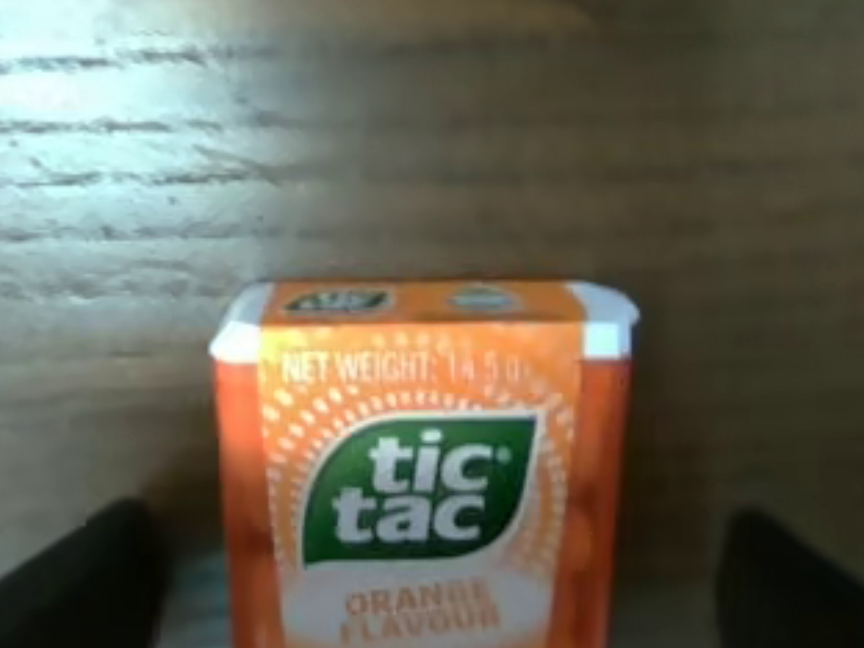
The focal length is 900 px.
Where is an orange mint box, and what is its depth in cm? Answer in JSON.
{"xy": [419, 394], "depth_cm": 8.2}
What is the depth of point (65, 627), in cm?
7.3
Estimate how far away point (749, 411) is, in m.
0.10
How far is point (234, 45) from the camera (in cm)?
8.9
